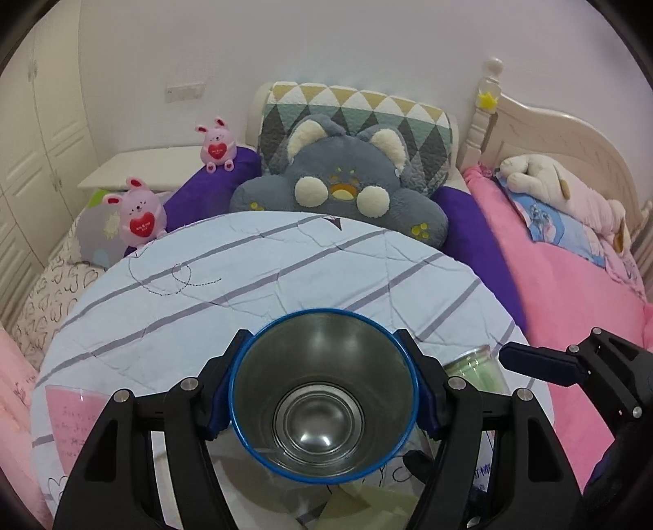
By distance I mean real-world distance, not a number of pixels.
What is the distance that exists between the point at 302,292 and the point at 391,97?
844mm

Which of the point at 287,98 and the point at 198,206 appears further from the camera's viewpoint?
the point at 287,98

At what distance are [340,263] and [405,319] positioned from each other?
8.7 cm

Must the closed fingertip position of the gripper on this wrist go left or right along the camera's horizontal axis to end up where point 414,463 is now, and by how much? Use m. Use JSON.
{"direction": "right", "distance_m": 0.039}

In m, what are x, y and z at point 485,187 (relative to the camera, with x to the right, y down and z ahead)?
(0.616, -0.300, 0.760)

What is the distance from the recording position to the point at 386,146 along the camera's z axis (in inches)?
25.86

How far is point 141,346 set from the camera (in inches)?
6.74

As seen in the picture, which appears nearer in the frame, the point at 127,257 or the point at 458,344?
the point at 458,344

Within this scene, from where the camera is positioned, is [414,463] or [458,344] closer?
[414,463]

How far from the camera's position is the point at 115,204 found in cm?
35.6

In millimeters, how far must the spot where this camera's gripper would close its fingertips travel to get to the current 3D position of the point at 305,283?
109

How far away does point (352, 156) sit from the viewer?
0.65 meters

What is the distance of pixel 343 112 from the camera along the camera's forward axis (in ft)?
2.31

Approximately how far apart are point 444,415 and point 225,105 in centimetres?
121.3

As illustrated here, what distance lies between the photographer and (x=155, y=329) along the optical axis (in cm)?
18.5

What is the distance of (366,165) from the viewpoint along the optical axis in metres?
0.66

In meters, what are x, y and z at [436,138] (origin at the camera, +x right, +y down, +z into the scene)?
(0.383, -0.432, 0.697)

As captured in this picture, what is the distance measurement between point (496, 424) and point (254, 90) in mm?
1151

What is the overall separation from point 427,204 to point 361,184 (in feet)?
0.64

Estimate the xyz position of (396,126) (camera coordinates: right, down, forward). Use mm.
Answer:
(246, -459, 699)

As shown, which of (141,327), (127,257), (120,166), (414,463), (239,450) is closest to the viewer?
(414,463)

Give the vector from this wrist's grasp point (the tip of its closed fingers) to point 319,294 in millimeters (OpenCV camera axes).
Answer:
(-2, -10, 98)

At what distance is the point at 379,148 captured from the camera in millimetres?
662

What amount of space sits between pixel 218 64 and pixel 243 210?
736mm

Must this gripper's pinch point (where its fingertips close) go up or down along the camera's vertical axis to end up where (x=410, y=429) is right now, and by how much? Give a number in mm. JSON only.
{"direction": "down", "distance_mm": 18}

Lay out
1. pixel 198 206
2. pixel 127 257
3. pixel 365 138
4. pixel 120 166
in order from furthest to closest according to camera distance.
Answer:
1. pixel 120 166
2. pixel 365 138
3. pixel 198 206
4. pixel 127 257

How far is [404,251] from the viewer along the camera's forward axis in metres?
0.28
